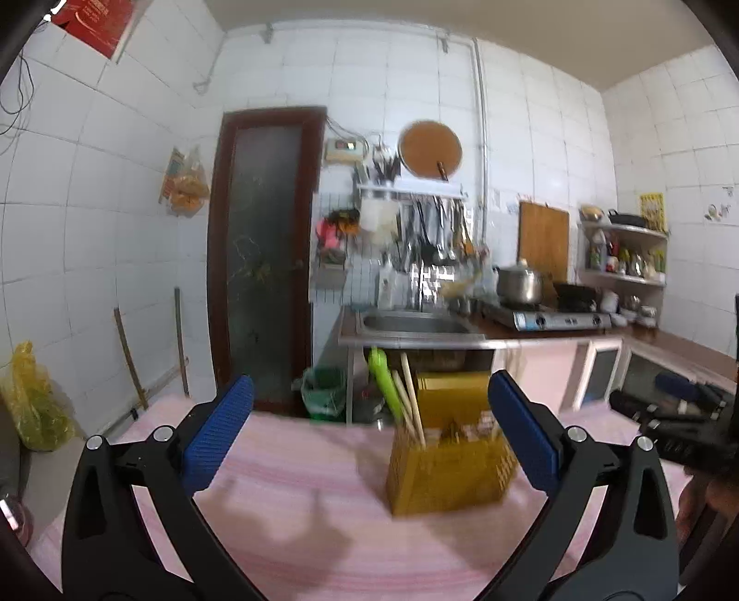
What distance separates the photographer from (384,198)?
55.44 inches

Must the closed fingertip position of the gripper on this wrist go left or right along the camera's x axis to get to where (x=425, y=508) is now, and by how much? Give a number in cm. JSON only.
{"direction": "right", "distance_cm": 6.8}

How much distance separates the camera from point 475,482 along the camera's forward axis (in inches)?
10.47

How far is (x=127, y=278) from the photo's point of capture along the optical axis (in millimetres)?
1022

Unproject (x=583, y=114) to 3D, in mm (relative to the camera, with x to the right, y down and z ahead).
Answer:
(1721, -1448, 1446)

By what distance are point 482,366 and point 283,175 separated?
1.397m

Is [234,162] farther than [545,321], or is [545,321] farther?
[234,162]

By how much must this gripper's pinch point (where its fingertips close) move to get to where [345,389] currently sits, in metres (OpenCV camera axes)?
(-0.110, 0.398, 1.117)

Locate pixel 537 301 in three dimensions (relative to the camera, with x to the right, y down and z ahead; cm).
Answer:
(80.8, 3.3, 120.0)

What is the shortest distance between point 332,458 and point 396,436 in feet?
0.468

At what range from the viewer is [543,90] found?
1.406 metres

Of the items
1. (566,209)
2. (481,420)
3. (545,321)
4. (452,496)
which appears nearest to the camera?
(452,496)

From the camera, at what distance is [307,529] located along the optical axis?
24.1cm

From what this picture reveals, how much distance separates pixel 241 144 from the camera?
1408 mm

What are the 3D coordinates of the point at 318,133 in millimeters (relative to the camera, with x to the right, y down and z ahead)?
(-284, -904, 1407)

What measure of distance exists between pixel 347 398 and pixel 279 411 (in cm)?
73.8

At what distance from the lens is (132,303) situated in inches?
42.06

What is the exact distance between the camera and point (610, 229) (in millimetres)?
1380

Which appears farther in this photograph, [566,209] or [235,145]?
[566,209]

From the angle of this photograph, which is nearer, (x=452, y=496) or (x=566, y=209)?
(x=452, y=496)

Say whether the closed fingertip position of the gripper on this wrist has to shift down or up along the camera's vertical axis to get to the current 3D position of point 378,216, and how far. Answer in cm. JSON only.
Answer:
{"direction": "up", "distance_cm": 41.3}

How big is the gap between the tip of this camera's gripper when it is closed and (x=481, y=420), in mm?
285

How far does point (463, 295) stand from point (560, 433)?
1548 millimetres

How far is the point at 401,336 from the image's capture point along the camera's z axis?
1054mm

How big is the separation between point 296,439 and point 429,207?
132.6 centimetres

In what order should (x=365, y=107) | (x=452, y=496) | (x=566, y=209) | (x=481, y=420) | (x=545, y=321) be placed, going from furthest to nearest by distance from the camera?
1. (x=566, y=209)
2. (x=365, y=107)
3. (x=545, y=321)
4. (x=481, y=420)
5. (x=452, y=496)

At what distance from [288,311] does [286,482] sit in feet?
4.314
